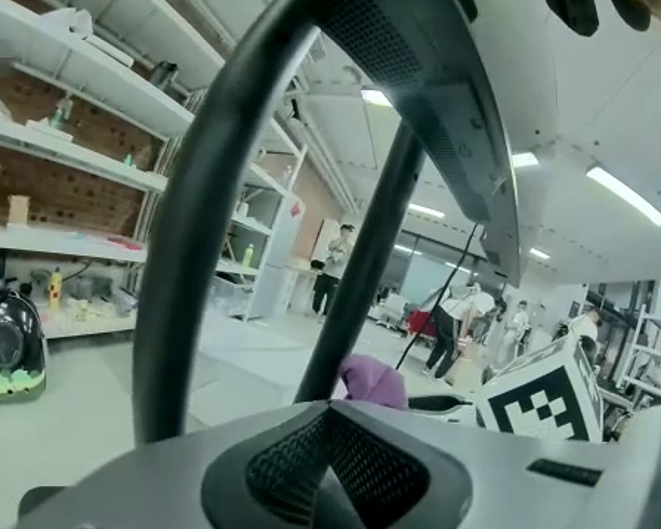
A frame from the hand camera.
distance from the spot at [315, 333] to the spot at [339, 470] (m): 2.95
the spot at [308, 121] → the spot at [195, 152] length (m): 3.12
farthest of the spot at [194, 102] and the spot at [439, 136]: spot at [194, 102]
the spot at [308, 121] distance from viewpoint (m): 2.67
